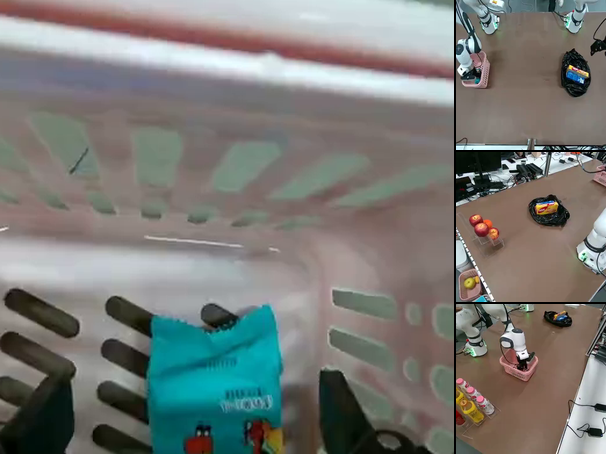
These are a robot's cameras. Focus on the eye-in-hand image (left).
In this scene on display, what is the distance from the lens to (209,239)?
0.642ft

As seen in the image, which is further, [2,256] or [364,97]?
[2,256]

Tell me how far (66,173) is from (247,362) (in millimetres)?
99

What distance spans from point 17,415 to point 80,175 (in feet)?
0.212

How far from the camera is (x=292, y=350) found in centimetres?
20.2

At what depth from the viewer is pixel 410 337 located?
0.130 meters

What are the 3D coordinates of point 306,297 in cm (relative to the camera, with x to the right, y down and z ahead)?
(3.5, 3.1, 20.1)

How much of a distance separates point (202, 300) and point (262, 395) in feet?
0.164

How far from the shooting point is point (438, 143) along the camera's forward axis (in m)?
0.068

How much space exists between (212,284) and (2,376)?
0.315ft

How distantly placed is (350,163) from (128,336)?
0.141m

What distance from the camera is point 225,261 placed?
0.201 m

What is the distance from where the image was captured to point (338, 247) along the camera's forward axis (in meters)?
0.166

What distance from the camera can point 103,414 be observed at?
0.192m

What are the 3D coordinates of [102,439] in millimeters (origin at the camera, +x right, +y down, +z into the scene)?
(-53, 90, 191)

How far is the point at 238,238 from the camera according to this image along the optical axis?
19.5 cm

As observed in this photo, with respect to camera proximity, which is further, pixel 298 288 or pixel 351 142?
pixel 298 288

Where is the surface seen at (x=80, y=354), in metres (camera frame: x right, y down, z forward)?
(-0.062, 0.054, 0.192)

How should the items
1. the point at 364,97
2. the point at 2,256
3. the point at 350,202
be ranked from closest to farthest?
the point at 364,97 < the point at 350,202 < the point at 2,256

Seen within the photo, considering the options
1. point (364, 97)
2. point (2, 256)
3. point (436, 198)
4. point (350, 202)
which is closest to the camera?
point (364, 97)

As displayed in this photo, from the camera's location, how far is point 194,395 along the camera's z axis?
167mm

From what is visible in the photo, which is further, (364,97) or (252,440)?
(252,440)

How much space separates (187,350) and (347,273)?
68mm
